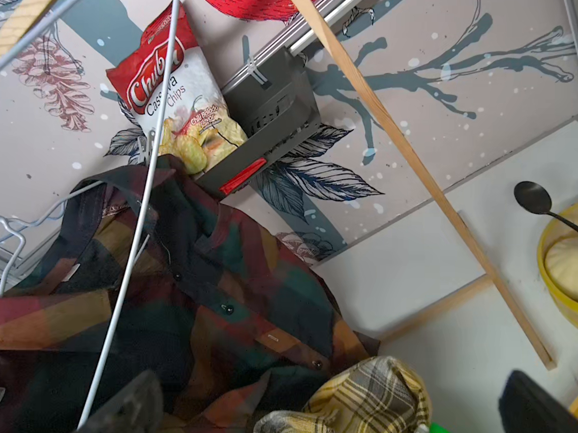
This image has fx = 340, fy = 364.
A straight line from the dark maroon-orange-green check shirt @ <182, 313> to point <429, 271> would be 412 millimetres long.
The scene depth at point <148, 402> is 96 millimetres.
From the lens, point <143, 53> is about 557 millimetres away.
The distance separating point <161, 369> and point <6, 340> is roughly 154 millimetres.
